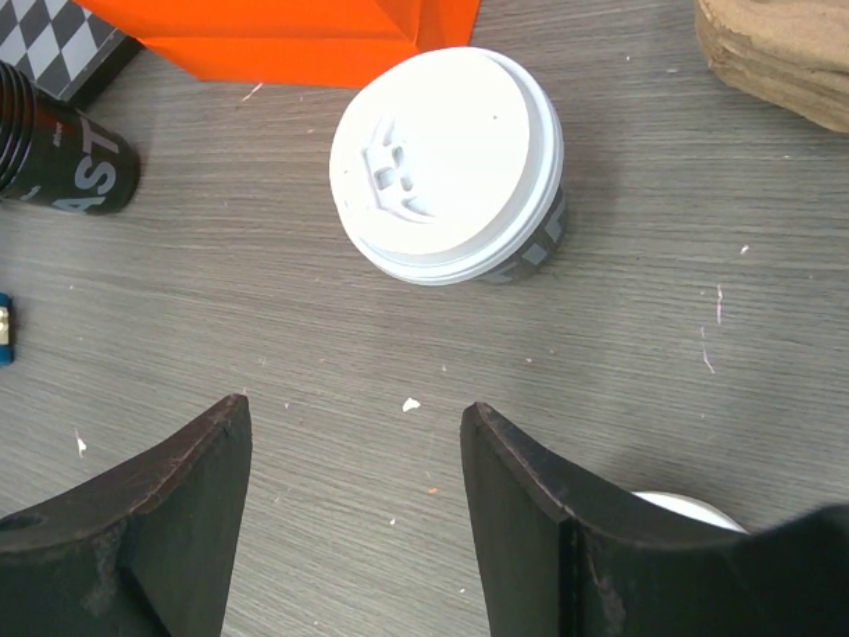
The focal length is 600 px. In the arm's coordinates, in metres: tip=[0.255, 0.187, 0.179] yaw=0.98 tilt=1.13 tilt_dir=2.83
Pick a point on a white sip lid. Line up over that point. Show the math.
White sip lid: pixel (445, 160)
Spot straight below the gripper: (532, 430)
Error right in the picture ≈ 0.001 m
Error up in the picture ≈ 0.093 m
Picture right, in the arm's axes = (cos(yaw), sin(yaw)) = (cos(0.98), sin(0.98)) = (0.557, 0.830)
Picture up, in the arm's axes = (-sin(yaw), cos(yaw)) = (-0.830, 0.557)
Move = error right × picture right + error up × picture up = 0.001 × (0.557, 0.830) + 0.093 × (-0.830, 0.557) = (-0.077, 0.053) m
Goal = tip + move = (0.255, 0.187) + (-0.077, 0.053) = (0.178, 0.240) m
Distance to move = √((-0.077)² + 0.053²) = 0.093 m
Already lined up (within 0.02 m)? 0.093 ≥ 0.02, so no
